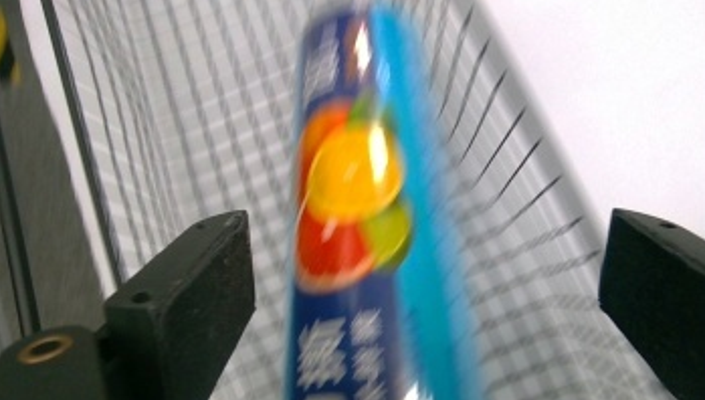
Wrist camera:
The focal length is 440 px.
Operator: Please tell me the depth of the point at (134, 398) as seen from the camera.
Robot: Around 6.7 centimetres
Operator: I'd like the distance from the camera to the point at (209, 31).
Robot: Around 25.0 centimetres
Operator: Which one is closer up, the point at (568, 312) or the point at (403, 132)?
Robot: The point at (403, 132)
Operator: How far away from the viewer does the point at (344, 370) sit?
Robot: Around 10.3 centimetres
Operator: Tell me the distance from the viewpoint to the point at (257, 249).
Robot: Around 22.3 centimetres
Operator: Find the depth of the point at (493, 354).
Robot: Around 19.4 centimetres
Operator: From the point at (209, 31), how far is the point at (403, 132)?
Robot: Around 16.8 centimetres
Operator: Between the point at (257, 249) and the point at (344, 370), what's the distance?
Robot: Around 12.9 centimetres
